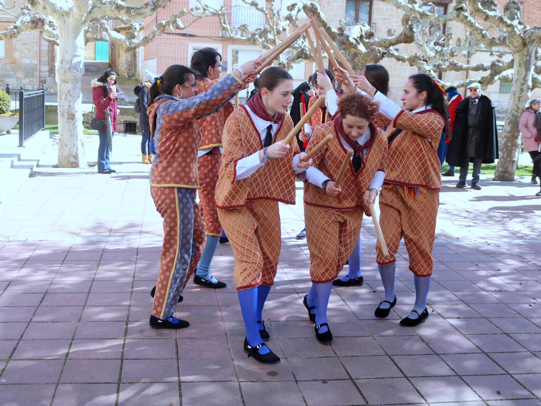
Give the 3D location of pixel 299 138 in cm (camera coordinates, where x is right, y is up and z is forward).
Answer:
(23, 51, 455)

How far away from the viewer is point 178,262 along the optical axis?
3.87m

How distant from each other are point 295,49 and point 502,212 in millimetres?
10792

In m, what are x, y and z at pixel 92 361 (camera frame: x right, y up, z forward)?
(-1.08, -0.95, 3.43)

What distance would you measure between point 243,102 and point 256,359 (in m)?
20.5

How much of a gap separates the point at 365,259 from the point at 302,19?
74.8 feet

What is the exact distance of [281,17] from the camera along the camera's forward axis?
27425 millimetres

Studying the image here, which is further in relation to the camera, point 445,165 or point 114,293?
point 445,165

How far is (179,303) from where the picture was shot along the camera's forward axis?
4.45 meters

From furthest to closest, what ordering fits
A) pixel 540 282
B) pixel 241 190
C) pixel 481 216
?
1. pixel 481 216
2. pixel 540 282
3. pixel 241 190

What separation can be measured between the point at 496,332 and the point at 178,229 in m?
2.44

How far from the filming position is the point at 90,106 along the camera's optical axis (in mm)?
20386

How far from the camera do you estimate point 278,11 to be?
17.5 metres

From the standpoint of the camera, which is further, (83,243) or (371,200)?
(83,243)

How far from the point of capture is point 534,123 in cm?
1108

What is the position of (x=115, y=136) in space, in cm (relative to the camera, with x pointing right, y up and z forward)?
(-465, 200, 1705)

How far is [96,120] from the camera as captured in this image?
10373 millimetres

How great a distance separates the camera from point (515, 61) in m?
11.8

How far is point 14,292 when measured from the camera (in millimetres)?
4454

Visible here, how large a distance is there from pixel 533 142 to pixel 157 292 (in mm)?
9574

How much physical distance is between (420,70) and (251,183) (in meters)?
26.8

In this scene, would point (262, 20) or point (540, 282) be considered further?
point (262, 20)

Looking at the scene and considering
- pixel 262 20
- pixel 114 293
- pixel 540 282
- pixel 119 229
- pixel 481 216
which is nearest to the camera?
pixel 114 293
